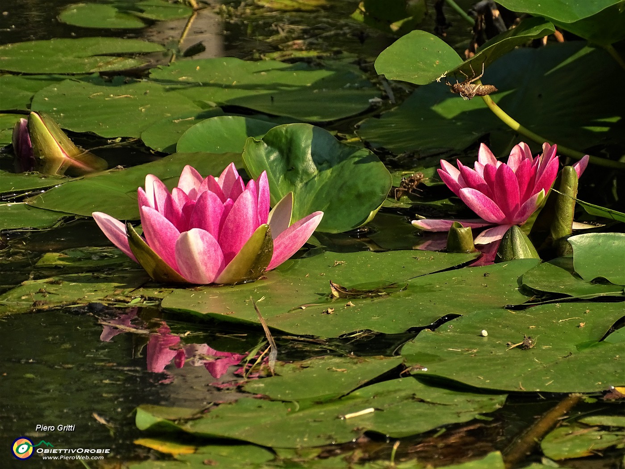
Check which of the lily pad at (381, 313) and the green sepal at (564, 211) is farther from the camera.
the green sepal
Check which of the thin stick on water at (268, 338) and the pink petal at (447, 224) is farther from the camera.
the pink petal
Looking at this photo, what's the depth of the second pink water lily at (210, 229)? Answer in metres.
0.597 metres
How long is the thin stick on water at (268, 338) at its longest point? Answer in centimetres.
4.1 centimetres
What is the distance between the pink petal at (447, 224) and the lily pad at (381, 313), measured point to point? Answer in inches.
5.6 inches
